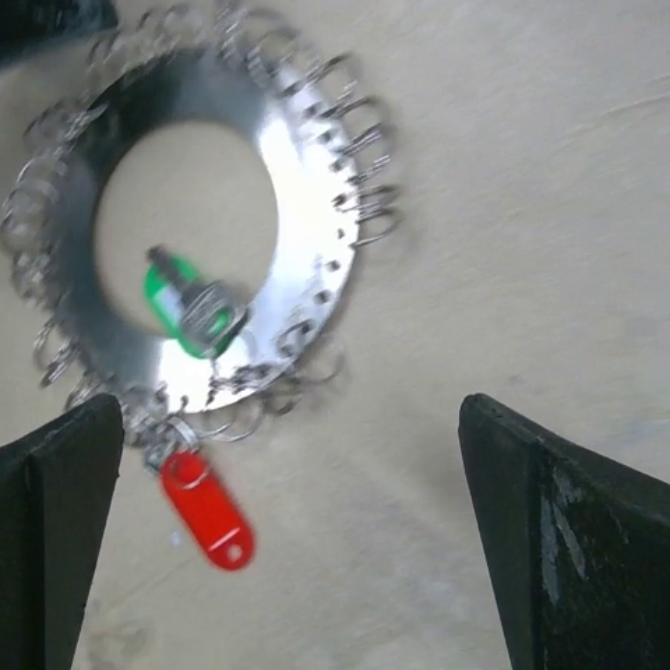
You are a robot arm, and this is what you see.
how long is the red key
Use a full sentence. The overall length of the red key works out to 4.9 centimetres.
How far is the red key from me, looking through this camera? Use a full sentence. The distance from the camera to the red key is 22.6 centimetres.
